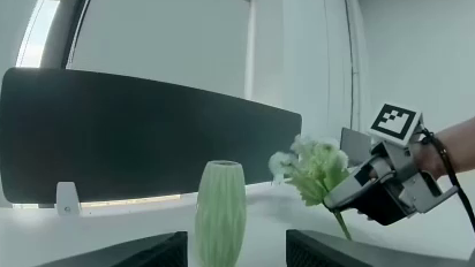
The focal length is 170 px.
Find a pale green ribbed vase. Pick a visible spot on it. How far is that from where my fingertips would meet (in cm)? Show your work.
Where the fingertips would meet: at (250, 229), depth: about 11.0 cm
Pale green ribbed vase: at (221, 193), depth: about 16.4 cm
Ahead = object depth - fingertip depth = 16.4 - 11.0 = 5.4 cm
Right of the fingertips: about -2.4 cm
Down from the fingertips: about -1.0 cm
Straight-line distance = sqrt(ahead^2 + right^2 + down^2) = sqrt(5.4^2 + (-2.4)^2 + (-1.0)^2) = 6.0 cm
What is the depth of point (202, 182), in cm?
17.4
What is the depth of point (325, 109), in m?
0.94
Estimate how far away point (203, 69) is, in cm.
64.3
